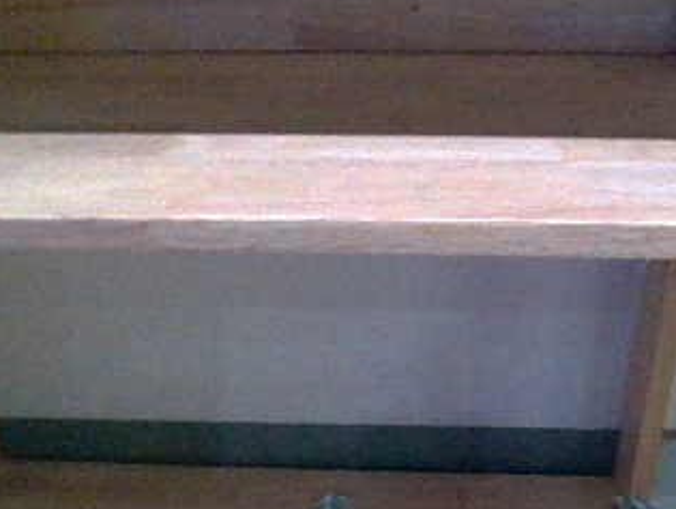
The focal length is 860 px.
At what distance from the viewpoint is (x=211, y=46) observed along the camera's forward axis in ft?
2.076

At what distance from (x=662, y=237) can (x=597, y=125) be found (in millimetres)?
140

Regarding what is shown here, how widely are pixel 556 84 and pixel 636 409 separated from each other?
12.24 inches

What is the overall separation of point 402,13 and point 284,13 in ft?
0.270

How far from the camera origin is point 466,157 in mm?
445

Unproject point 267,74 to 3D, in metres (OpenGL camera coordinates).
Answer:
(-0.046, 0.118, -0.585)

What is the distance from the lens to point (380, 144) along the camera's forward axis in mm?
466

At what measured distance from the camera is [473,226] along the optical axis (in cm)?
37.6

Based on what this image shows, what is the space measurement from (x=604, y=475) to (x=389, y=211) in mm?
502

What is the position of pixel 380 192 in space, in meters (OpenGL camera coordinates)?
(0.021, 0.029, -0.409)

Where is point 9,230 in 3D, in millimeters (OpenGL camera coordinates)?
(-151, 10, -410)

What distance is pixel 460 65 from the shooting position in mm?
590

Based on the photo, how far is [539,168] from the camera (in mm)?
426

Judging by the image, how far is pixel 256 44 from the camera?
62.9 centimetres

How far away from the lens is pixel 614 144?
454 millimetres

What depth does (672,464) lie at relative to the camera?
73.9 centimetres

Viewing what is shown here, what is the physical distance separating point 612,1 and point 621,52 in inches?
1.41

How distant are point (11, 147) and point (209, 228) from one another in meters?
0.163
